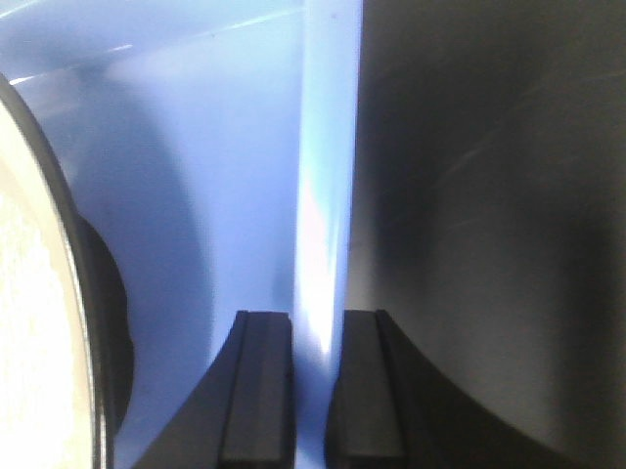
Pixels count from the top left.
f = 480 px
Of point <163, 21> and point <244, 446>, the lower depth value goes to point <244, 446>.
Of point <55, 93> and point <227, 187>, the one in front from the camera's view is point <227, 187>.
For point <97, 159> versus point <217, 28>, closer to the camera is point <217, 28>.
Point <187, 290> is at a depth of 17.0 cm.
